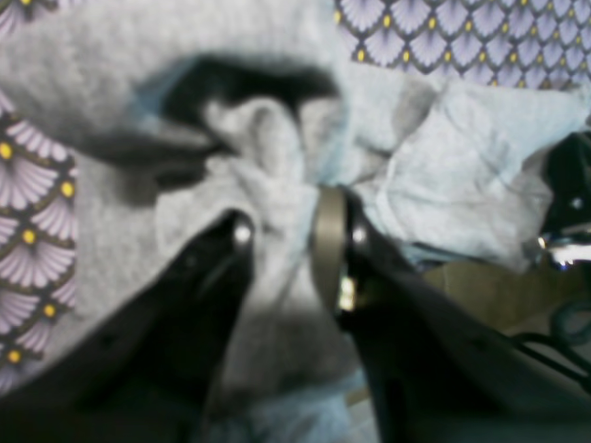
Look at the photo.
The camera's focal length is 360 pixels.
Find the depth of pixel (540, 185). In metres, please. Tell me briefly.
The depth is 0.315 metres.
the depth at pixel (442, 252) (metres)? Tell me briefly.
Estimated at 0.263 metres.
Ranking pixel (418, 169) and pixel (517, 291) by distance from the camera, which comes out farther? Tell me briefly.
pixel (517, 291)
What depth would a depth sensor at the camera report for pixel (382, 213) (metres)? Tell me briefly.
Its depth is about 0.223 metres.
